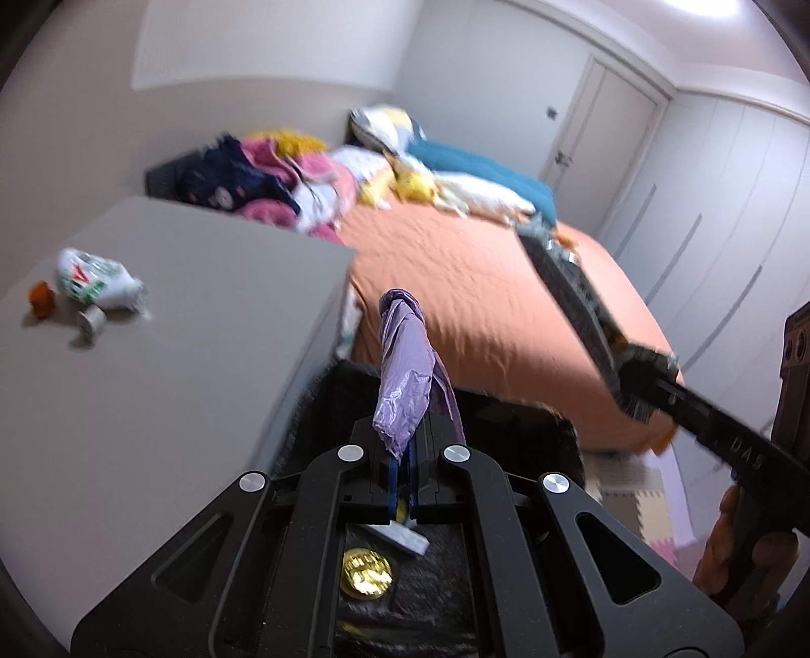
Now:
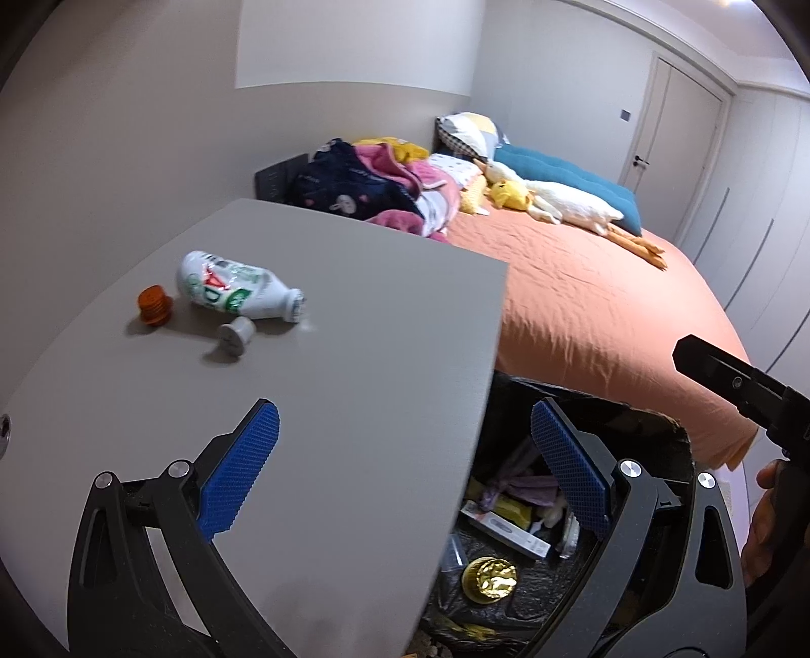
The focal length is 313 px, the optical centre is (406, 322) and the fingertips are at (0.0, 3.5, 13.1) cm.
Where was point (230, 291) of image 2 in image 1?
[92, 285]
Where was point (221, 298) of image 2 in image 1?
[83, 291]
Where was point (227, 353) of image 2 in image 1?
[85, 339]
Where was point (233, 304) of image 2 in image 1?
[91, 296]
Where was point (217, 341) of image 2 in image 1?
[79, 330]
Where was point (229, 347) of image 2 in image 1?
[85, 334]
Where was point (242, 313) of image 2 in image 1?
[96, 303]
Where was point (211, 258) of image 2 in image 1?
[80, 254]
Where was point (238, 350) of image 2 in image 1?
[90, 337]
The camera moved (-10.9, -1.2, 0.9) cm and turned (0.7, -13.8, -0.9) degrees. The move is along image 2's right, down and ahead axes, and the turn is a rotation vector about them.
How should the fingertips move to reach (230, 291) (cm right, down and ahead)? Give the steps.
Same point in image 1: (92, 285)
Lens distortion: too large to triangulate
Estimated depth ≈ 26.4 cm
Right of the camera ≈ -16.8 cm
Down from the camera ≈ -2.9 cm
From the fingertips = (right, down, depth) - fingertips = (-16.8, -2.9, 26.4) - (0.0, 3.5, 13.1) = (-16.8, -6.4, 13.3) cm
Between the fingers? no
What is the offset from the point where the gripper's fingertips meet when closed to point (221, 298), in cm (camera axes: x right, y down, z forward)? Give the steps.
Same point in image 1: (83, 291)
Lens distortion: too large to triangulate
Estimated depth ≈ 25.7 cm
Right of the camera ≈ -17.4 cm
Down from the camera ≈ -2.2 cm
From the fingertips = (right, down, depth) - fingertips = (-17.4, -2.2, 25.7) - (0.0, 3.5, 13.1) = (-17.4, -5.7, 12.6) cm
Between the fingers? no
